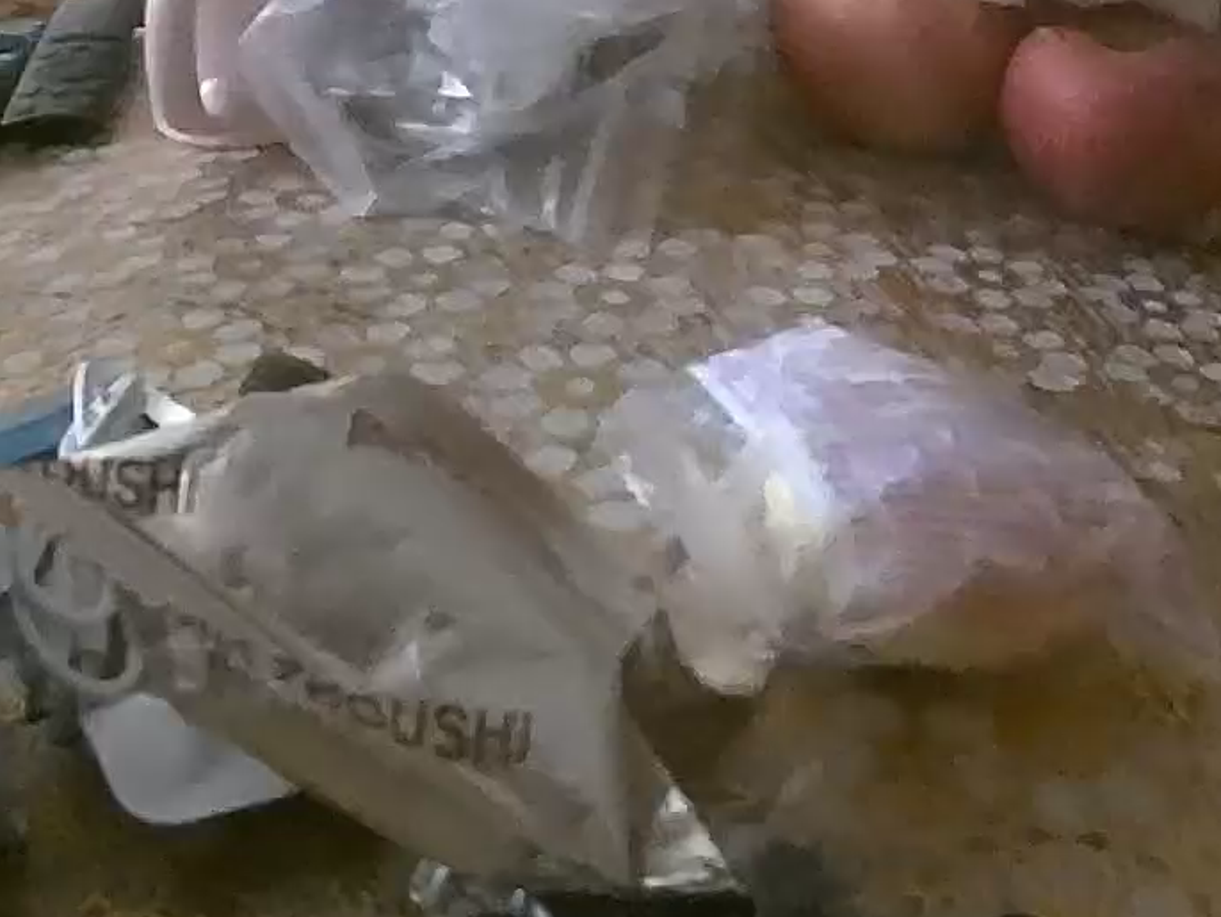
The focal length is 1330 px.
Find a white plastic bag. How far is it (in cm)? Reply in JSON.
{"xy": [848, 497], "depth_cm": 17.8}
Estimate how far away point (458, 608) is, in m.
0.147
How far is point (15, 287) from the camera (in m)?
0.302
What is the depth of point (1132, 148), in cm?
36.9
